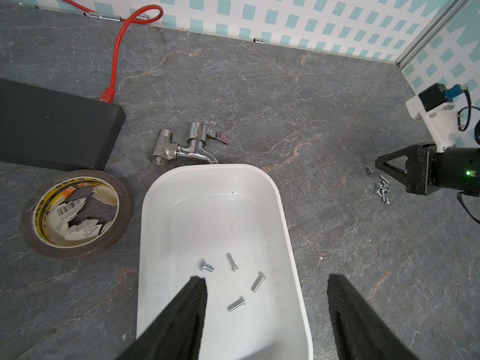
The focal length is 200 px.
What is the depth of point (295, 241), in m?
0.32
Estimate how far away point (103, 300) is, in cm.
22.4
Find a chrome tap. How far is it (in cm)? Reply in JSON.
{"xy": [168, 150], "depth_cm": 29.6}
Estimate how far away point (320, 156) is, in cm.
41.4
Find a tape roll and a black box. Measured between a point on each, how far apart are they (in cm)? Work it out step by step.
Tape roll: at (50, 213), depth ≈ 23.7 cm
Black box: at (36, 126), depth ≈ 25.3 cm
Difference across the image ≈ 10.5 cm
Depth difference = 25.3 − 23.7 = 1.6 cm
Total distance = √(difference across the image² + depth difference²) = √(10.5² + 1.6²) = 10.6 cm
